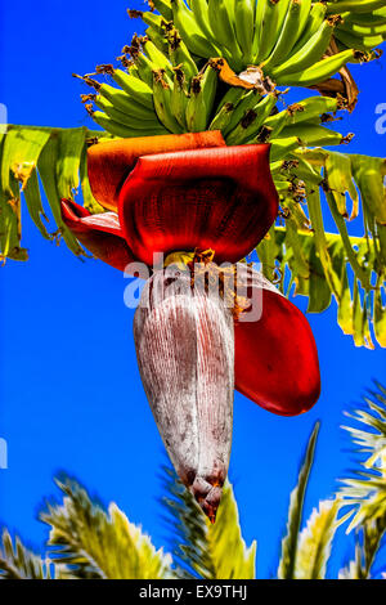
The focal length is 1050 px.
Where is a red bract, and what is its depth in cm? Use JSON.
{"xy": [275, 352], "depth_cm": 117.1}
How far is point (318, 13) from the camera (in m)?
1.132
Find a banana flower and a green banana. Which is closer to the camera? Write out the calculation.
Banana flower: at (193, 317), depth: about 99.8 cm
Green banana: at (318, 70), depth: about 112.9 cm
Depths: 99.8 < 112.9
Answer: banana flower
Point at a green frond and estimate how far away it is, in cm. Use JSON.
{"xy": [296, 512], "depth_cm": 224.7}
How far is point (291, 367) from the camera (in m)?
1.178
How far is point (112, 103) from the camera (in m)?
1.130
